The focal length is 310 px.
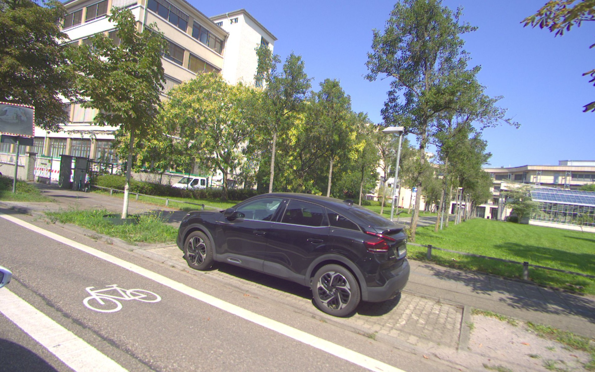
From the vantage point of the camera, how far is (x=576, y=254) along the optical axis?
1375 cm

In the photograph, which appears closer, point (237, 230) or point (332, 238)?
point (332, 238)

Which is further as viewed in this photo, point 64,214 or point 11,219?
point 64,214

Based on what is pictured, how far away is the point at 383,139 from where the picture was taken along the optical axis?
2902cm

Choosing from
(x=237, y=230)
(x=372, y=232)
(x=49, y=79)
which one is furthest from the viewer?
(x=49, y=79)

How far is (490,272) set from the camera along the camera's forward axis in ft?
24.7

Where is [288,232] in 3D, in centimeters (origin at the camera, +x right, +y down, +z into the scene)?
(-15, 54, 458)

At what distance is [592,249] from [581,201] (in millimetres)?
40078

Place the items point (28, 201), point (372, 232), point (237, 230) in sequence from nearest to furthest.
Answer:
1. point (372, 232)
2. point (237, 230)
3. point (28, 201)

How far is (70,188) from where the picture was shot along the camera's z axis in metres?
18.7

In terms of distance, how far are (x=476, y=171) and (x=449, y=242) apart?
859 inches

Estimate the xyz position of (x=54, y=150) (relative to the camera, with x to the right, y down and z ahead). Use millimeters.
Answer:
(-31857, -5503, 39849)

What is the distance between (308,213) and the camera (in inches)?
186

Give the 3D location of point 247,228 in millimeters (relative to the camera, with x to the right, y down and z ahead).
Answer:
(-844, 537, 5004)

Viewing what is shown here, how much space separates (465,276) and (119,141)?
65.3 feet

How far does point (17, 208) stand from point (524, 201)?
2176 inches

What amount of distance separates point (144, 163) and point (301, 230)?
676 inches

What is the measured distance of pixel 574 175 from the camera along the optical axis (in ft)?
259

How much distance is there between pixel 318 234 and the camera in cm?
434

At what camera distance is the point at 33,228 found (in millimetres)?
7055

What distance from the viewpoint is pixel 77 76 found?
7.61 meters

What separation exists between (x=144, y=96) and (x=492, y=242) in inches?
618

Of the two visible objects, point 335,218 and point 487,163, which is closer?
point 335,218
